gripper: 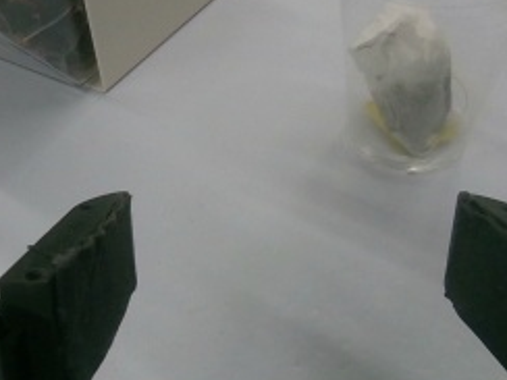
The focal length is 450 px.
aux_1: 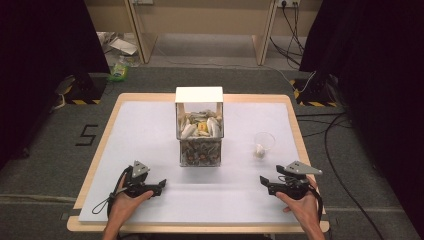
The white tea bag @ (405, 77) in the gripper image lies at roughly 0.149 m from the camera.
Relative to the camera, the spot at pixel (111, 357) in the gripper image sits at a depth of 0.146 m.
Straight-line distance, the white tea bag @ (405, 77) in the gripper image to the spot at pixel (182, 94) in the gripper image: 0.114 m.
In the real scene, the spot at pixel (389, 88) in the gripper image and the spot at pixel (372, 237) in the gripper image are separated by 0.053 m, point to point.
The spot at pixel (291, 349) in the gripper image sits 0.143 m from the camera.
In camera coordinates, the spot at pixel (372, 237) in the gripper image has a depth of 0.164 m.
